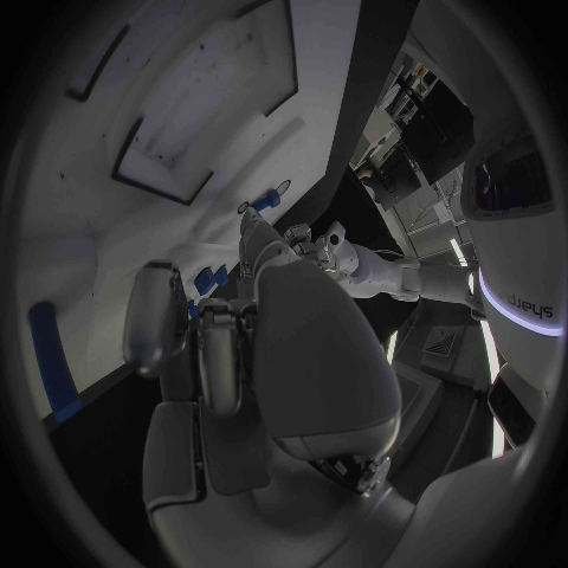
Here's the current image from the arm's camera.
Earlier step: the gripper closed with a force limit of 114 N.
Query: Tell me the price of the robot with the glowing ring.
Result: Can't tell from the photo.
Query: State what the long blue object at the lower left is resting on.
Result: The long blue object is on the white work surface.
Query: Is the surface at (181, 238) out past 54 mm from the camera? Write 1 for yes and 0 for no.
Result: 1
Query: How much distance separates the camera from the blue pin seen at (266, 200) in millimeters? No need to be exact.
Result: 145 mm
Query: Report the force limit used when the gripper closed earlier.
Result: 114 N
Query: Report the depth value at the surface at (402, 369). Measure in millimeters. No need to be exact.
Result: 2050 mm
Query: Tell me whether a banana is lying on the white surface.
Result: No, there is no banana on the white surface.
